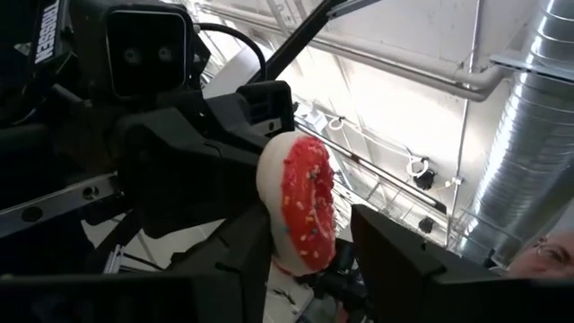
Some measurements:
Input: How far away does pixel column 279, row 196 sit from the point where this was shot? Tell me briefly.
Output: Roughly 0.093m.
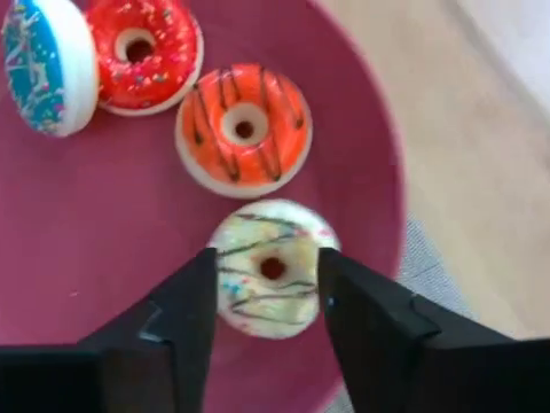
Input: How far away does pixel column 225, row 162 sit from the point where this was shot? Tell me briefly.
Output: Roughly 0.125m.
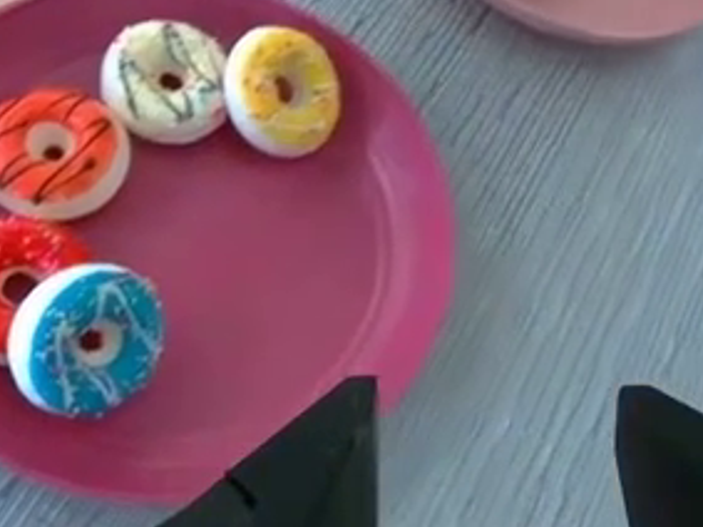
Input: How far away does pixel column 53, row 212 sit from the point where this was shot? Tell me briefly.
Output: Roughly 0.299m.
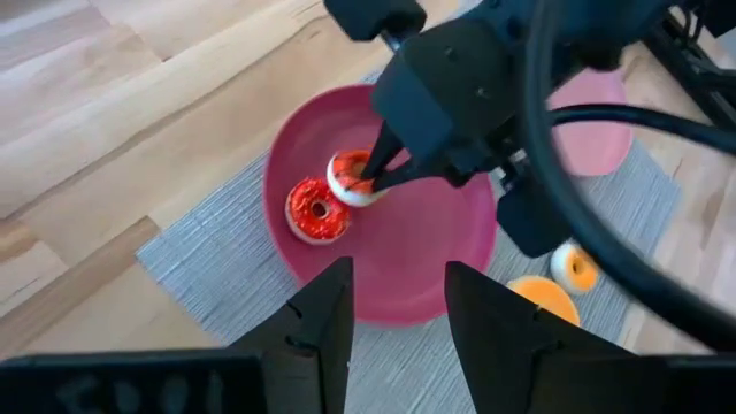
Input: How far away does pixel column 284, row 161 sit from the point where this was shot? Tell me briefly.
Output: Roughly 0.303m.
